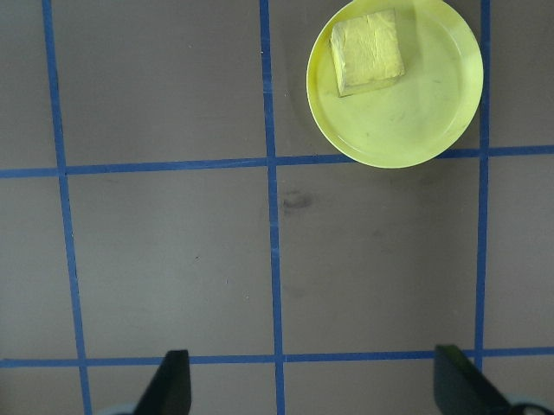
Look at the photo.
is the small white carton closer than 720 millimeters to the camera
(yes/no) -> Can't see any small white carton
I want the one farther from the camera, the yellow block or point (328,383). -> Point (328,383)
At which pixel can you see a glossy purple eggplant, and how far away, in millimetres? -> No glossy purple eggplant in this image
